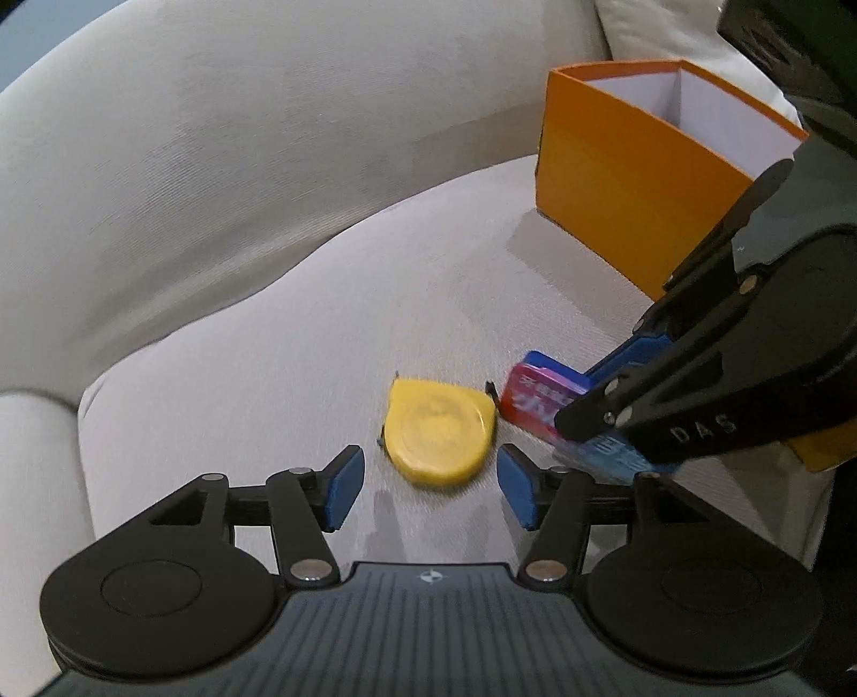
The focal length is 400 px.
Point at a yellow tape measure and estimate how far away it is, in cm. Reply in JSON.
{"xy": [437, 435], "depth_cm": 17.8}
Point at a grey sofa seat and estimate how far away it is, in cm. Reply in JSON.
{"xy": [257, 343], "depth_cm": 25.1}
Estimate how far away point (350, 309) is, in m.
0.257
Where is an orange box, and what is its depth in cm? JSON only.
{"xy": [638, 177], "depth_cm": 18.5}
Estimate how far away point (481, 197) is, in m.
0.314
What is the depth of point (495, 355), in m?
0.224
